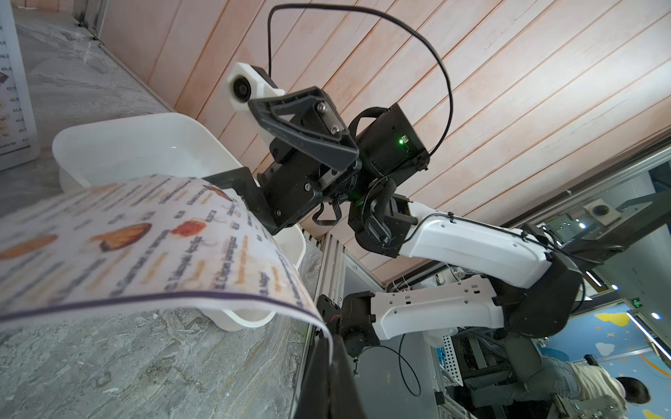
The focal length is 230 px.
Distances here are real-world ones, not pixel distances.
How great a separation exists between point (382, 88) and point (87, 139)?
50.6 cm

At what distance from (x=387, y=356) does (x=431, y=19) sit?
730 mm

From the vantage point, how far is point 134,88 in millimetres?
486

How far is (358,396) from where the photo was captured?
66mm

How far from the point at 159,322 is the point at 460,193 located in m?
0.674

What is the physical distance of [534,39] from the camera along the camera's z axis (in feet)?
1.485

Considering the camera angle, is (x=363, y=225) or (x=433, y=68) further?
(x=433, y=68)

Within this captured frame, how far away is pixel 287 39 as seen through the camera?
488 mm

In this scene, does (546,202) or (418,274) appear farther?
(418,274)

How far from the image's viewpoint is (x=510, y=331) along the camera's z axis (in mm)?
345

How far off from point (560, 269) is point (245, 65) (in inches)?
16.52

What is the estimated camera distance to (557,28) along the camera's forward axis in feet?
1.445

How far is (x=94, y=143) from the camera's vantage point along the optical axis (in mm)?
307

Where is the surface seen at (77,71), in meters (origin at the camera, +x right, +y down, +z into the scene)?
(-0.446, -0.238, 0.415)

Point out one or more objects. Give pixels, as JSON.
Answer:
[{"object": "Dim Sum Inn menu", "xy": [145, 245]}]

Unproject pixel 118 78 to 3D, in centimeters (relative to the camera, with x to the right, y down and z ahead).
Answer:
(-42.3, -25.7, 47.1)

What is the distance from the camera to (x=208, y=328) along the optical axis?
0.354 m

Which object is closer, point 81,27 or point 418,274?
point 81,27
